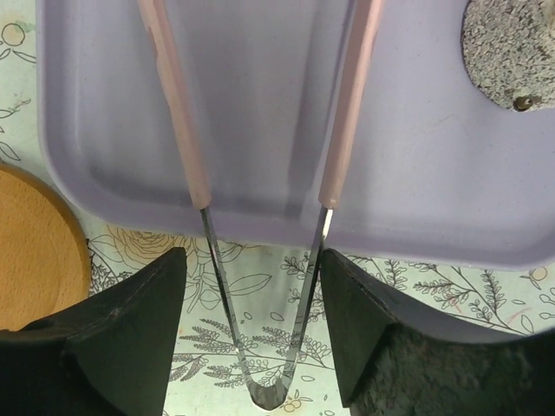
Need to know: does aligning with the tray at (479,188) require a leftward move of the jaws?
no

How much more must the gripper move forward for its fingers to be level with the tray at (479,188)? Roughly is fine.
around 1 in

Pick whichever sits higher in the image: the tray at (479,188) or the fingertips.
the tray at (479,188)

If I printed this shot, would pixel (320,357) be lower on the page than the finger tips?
yes

